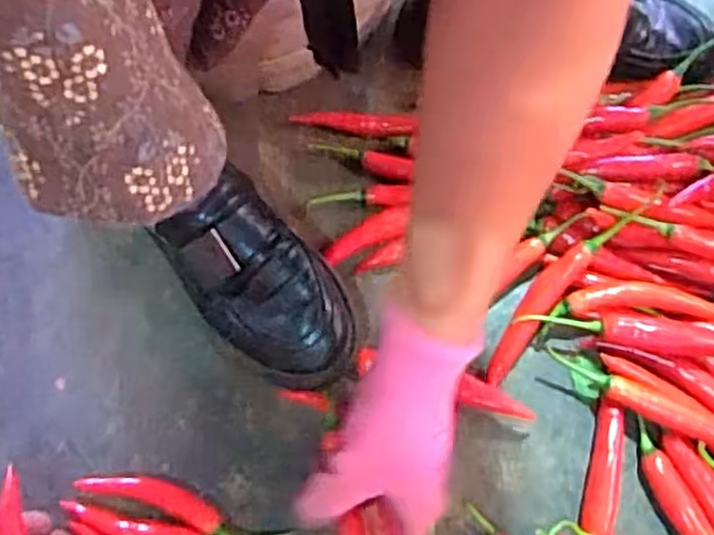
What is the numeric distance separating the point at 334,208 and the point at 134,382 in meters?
0.19

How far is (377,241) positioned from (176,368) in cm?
16.4

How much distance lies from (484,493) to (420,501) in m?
0.10

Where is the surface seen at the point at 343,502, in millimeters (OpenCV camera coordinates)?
(-8, 134, 422)

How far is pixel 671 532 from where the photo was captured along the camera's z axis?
48.7 centimetres

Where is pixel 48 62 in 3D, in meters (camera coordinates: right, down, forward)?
(-0.071, -0.046, 0.178)

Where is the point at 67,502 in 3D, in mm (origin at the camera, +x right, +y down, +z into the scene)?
(-187, 152, 476)

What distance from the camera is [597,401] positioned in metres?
0.52

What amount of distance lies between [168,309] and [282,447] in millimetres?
124

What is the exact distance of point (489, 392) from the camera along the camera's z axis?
50.2 centimetres

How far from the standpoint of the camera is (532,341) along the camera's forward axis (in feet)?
1.74

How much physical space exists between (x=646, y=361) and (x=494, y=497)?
137mm

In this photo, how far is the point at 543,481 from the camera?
0.50 meters

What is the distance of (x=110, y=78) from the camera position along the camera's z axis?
0.612ft

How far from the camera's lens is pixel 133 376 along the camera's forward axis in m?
0.51

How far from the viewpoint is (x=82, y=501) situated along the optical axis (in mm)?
477

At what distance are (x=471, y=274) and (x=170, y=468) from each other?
25.5cm

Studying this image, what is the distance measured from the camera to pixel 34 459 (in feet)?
1.60
